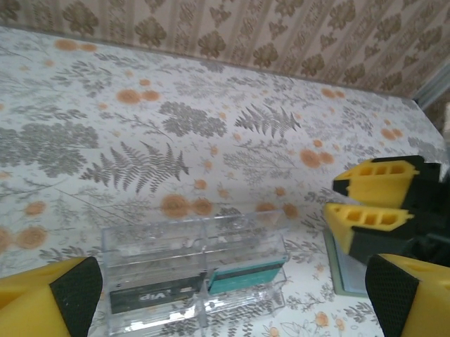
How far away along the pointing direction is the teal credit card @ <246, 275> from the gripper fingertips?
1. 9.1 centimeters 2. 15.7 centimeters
2
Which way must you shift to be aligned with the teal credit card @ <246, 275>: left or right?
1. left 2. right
2
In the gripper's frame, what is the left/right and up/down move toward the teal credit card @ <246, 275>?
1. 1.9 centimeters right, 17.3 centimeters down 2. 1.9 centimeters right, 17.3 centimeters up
1
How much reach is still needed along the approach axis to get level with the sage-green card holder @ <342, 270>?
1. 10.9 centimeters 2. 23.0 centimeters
2
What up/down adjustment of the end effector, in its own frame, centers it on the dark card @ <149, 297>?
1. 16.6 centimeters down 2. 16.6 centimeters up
1
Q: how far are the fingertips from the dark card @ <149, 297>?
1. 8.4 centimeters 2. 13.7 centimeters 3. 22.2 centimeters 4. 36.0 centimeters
3
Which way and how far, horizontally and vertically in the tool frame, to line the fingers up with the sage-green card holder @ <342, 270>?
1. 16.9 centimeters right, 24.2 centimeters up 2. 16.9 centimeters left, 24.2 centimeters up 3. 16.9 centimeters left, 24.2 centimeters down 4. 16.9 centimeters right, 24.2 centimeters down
4
